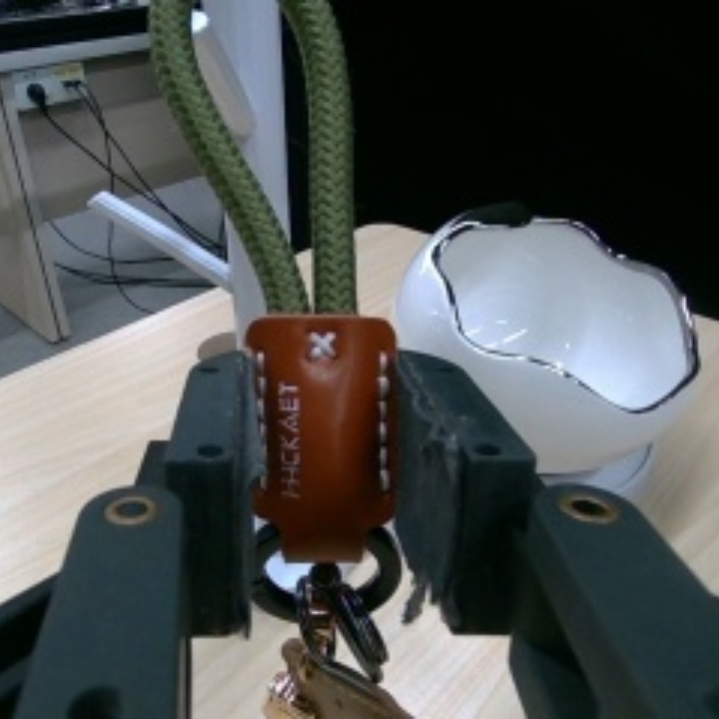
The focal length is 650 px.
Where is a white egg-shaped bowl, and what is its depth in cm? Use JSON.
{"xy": [552, 316], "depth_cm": 34.0}
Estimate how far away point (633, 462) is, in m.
0.309
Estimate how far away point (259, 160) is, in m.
0.182
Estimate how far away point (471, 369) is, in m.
0.257
